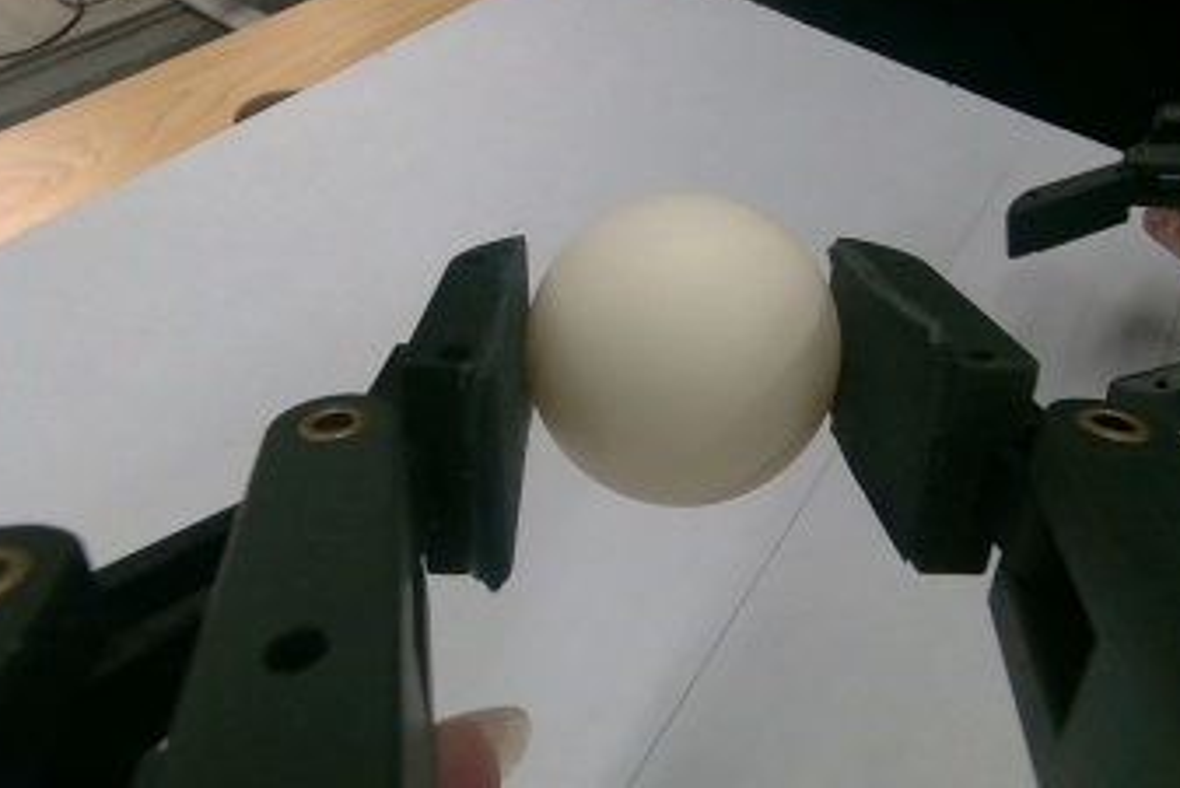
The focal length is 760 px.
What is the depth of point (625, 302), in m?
0.101
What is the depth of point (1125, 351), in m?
0.315
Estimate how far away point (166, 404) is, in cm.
24.9
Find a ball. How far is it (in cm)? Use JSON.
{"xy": [684, 341], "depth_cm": 9.9}
